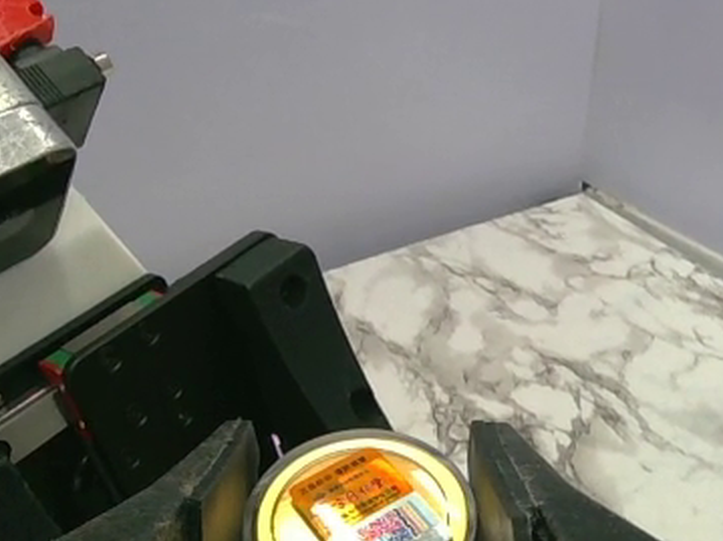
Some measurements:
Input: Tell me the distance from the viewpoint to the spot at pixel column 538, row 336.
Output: Approximately 26.6 in
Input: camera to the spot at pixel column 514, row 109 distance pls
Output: Approximately 33.6 in
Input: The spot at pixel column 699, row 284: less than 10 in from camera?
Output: No
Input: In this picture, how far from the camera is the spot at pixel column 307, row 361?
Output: Approximately 7.2 in
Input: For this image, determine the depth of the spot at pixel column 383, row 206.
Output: Approximately 32.6 in
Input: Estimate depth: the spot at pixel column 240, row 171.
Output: Approximately 29.1 in
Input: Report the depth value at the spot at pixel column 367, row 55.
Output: Approximately 29.4 in
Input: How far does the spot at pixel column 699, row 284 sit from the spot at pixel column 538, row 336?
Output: Approximately 7.0 in
